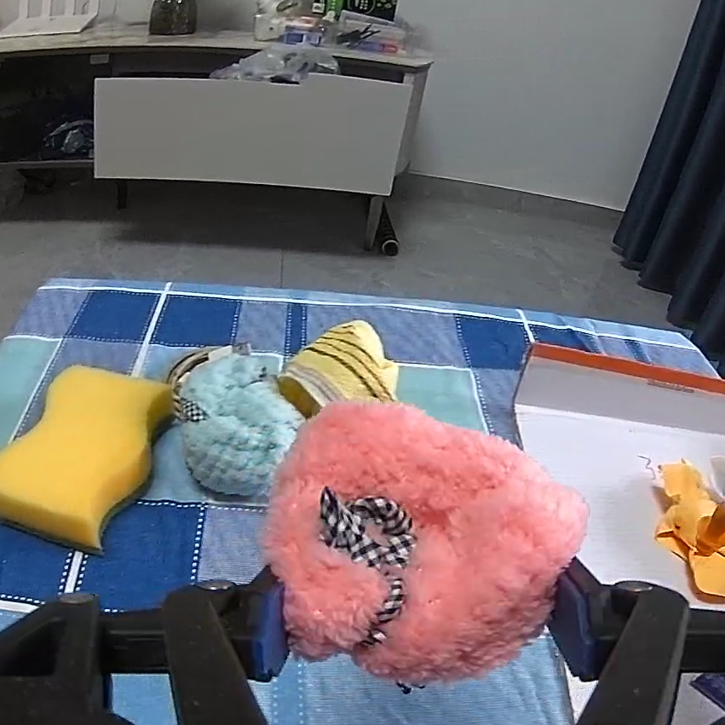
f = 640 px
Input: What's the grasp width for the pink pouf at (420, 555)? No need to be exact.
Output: 58 mm
